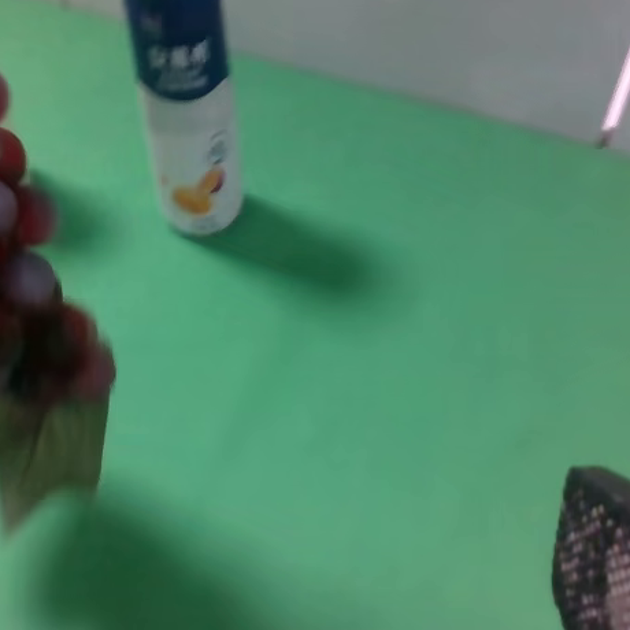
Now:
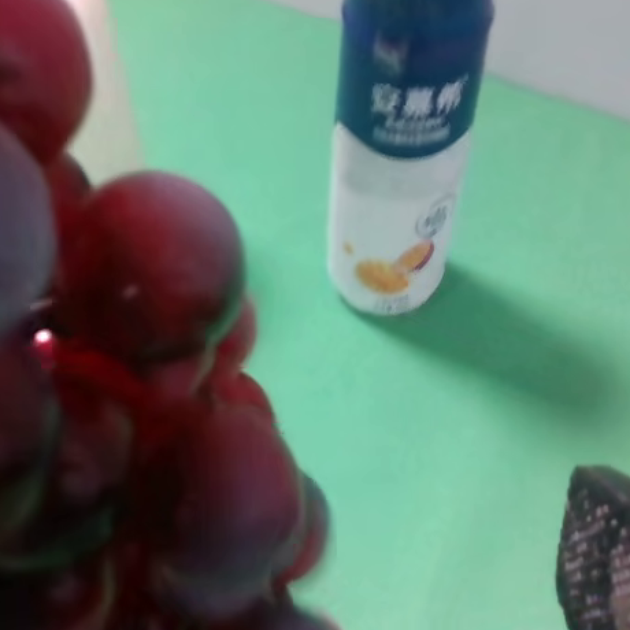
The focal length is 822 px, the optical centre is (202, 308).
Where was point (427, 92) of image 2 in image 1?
[184, 49]
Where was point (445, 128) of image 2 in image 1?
[204, 77]
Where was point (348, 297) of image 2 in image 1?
[174, 223]
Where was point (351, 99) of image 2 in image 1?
[139, 60]
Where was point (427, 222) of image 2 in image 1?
[212, 152]
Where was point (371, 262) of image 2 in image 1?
[181, 187]
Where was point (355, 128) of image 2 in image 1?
[146, 81]
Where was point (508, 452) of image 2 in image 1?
[287, 317]
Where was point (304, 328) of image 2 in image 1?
[143, 249]
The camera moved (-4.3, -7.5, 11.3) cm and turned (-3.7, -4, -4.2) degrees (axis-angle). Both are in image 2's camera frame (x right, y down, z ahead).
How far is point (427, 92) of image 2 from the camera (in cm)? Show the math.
In image 1: (184, 49)
Lens distortion: small
With the camera's turn undone = (184, 49) rotated by (3.7, 4, 4.2) degrees = (263, -10)
Shift in x = 263 - 427 = -164 px
Pixels from centre = 263 - 202 = 61 px
Depth = (focal length * move right - pixels from centre * move ahead) / shift = (822 * (-4.3) - 61 * 11.3) / (-164) = (-3534.6 - 689.3) / (-164) = -4223.9 / (-164) = 25.8 cm
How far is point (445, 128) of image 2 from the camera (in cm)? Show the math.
In image 1: (204, 77)
Lens distortion: small
With the camera's turn undone = (204, 77) rotated by (3.7, 4, 4.2) degrees = (281, 21)
Shift in x = 281 - 445 = -164 px
Pixels from centre = 281 - 202 = 79 px
Depth = (focal length * move right - pixels from centre * move ahead) / shift = (822 * (-4.3) - 79 * 11.3) / (-164) = (-3534.6 - 892.7) / (-164) = -4427.3 / (-164) = 27.0 cm
